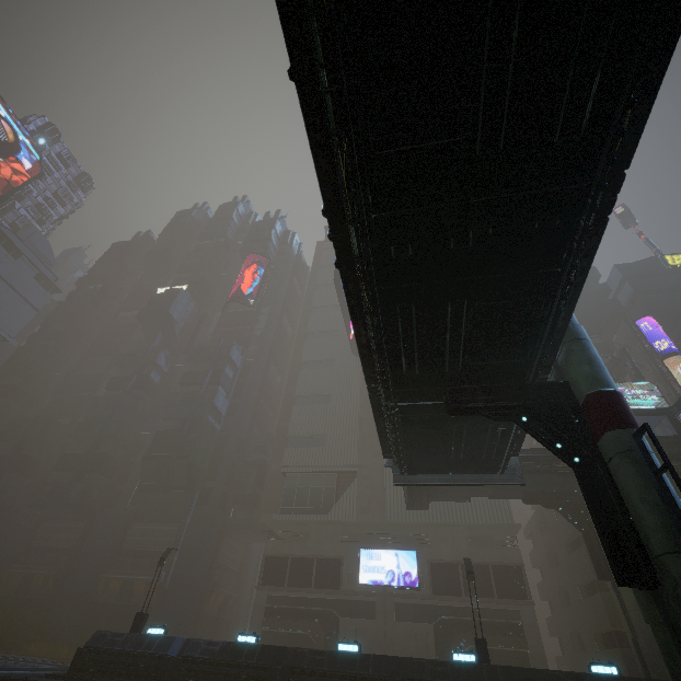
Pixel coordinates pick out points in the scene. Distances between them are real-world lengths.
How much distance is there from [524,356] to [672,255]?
53614mm

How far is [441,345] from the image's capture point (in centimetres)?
951

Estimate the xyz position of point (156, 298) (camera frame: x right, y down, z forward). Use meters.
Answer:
(-32.11, -7.33, 61.12)

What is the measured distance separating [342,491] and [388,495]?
16.6 ft

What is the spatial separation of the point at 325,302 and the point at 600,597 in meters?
47.7

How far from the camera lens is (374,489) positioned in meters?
36.9

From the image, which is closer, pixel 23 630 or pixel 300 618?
pixel 300 618

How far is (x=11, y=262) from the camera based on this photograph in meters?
56.7

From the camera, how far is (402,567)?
31.5m

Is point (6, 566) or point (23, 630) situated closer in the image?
point (23, 630)

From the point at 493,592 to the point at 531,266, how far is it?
3286 centimetres

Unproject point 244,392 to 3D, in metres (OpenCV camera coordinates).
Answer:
(-13.55, 7.36, 49.56)

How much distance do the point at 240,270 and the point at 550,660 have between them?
8292 cm

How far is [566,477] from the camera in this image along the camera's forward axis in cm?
2184

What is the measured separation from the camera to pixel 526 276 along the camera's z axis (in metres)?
7.70

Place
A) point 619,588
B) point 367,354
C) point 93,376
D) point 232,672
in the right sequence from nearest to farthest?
point 367,354
point 232,672
point 619,588
point 93,376

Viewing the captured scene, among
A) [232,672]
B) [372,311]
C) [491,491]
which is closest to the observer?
[372,311]

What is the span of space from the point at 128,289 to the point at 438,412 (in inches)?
3207

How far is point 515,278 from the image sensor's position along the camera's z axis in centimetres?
777

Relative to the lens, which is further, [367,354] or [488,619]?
[488,619]

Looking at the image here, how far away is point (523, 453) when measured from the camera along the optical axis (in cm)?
2237

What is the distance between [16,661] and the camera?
25.2 metres

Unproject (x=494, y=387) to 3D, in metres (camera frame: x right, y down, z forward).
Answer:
(4.62, 1.40, 10.51)
